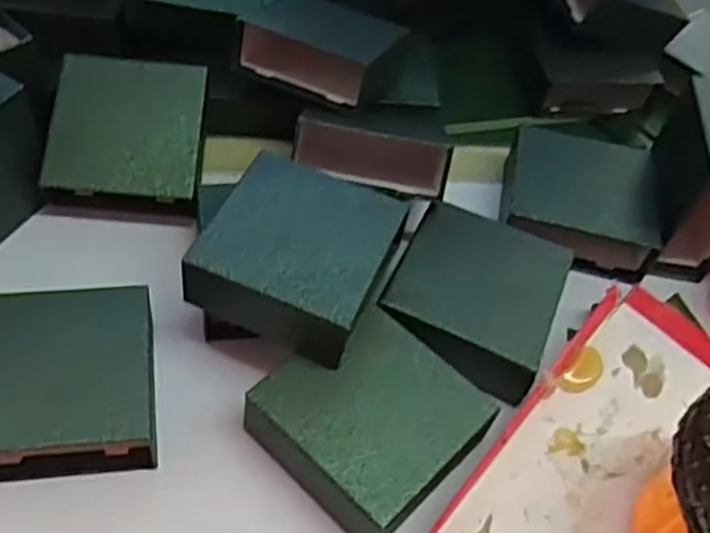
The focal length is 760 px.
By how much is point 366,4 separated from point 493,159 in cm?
14.5

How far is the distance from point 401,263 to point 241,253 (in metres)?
0.105

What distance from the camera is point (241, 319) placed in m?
0.390

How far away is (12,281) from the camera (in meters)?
0.434

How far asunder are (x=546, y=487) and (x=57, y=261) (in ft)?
0.999

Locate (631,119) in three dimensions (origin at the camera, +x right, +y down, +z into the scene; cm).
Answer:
(21.4, -11.4, 60.4)

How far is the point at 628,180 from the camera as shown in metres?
0.507

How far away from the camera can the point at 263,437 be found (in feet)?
1.283

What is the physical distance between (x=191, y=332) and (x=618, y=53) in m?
0.395

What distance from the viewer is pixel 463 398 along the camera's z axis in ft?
1.258

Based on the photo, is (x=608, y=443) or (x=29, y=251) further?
(x=29, y=251)

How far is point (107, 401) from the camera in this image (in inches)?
15.04

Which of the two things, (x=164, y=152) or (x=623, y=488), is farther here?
(x=164, y=152)

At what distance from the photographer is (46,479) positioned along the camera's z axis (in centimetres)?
35.9

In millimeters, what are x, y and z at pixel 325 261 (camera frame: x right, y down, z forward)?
(-15, -3, 380)

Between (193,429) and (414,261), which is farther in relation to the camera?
(414,261)

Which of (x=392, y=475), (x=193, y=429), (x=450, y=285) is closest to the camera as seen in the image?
(x=392, y=475)

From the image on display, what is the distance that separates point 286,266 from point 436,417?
104mm

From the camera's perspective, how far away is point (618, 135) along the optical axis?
59.6cm

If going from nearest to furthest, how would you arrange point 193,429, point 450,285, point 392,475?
point 392,475, point 193,429, point 450,285

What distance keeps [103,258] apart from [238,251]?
12.5cm

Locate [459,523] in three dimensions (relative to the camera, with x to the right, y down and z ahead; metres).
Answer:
(0.050, 0.124, 0.373)

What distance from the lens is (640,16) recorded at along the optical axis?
585mm
